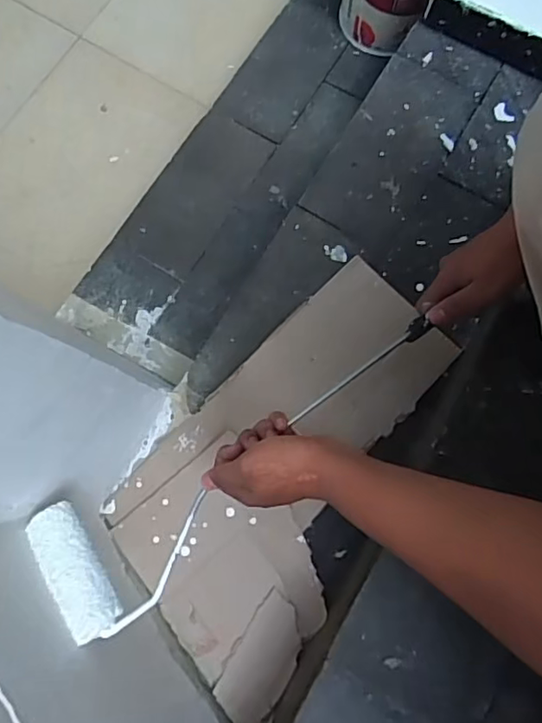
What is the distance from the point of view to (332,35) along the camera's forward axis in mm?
1039

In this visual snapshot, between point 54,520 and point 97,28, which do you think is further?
point 97,28

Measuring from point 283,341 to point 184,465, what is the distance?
0.666 feet

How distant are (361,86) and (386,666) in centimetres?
90.5

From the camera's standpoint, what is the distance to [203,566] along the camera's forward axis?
73.7 cm

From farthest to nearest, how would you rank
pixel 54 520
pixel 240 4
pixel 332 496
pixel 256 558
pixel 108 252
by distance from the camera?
pixel 240 4
pixel 108 252
pixel 256 558
pixel 54 520
pixel 332 496

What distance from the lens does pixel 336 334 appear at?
792 millimetres

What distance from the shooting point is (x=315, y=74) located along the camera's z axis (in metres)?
1.024

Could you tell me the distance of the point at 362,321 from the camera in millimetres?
795

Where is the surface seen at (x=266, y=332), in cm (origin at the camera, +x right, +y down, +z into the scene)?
(-0.6, -4.5, 79.4)

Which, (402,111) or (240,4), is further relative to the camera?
(240,4)

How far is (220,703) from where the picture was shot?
720 mm

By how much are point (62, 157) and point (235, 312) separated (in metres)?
0.654

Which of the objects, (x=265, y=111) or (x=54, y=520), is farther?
(x=265, y=111)

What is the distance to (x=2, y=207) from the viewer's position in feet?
3.743

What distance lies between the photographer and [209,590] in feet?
2.416

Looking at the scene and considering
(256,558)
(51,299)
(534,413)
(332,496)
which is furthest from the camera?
(51,299)

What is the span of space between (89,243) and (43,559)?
0.782 metres

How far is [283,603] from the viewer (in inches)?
28.92

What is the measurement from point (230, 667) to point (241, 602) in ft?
0.221

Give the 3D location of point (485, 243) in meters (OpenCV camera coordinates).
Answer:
(0.217, -0.123, 0.581)

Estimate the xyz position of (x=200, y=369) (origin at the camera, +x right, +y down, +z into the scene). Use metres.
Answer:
(-0.094, 0.005, 0.786)

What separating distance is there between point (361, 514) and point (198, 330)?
557 mm
